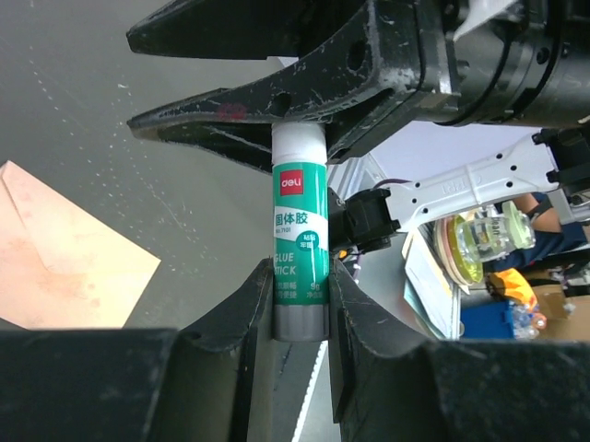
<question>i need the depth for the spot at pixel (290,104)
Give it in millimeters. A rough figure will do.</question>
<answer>About 118 mm.</answer>
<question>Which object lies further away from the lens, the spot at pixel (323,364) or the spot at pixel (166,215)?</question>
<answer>The spot at pixel (323,364).</answer>
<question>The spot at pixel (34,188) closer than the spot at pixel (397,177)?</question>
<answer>Yes.</answer>
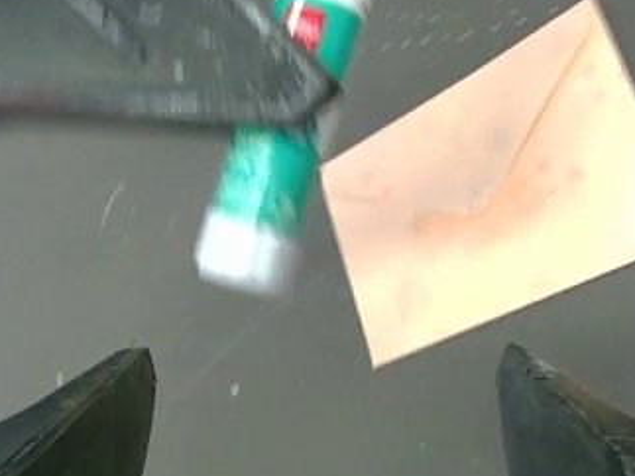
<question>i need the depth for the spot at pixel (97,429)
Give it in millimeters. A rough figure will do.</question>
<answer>About 117 mm.</answer>
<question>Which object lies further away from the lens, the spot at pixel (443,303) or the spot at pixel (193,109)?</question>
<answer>The spot at pixel (443,303).</answer>
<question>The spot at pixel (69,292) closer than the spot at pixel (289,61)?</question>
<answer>No.</answer>
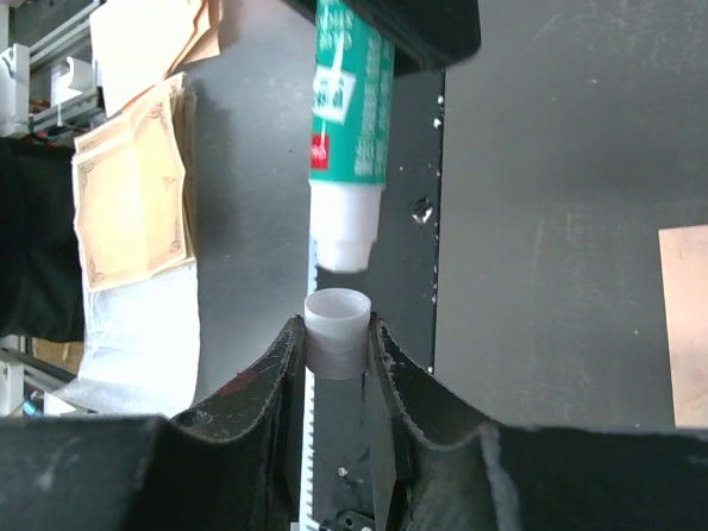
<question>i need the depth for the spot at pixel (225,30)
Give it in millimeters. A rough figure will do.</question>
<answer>About 500 mm.</answer>
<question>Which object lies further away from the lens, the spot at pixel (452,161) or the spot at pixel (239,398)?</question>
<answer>The spot at pixel (452,161).</answer>
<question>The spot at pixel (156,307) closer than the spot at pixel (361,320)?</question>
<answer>No.</answer>
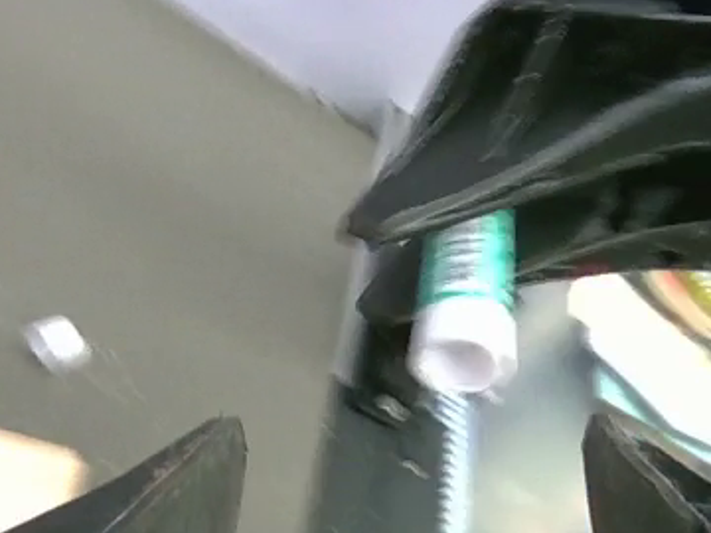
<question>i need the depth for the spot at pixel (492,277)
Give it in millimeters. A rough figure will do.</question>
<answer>About 171 mm.</answer>
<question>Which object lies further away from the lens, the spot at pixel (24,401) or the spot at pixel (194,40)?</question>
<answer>The spot at pixel (194,40).</answer>
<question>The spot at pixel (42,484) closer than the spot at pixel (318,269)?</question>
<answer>Yes.</answer>
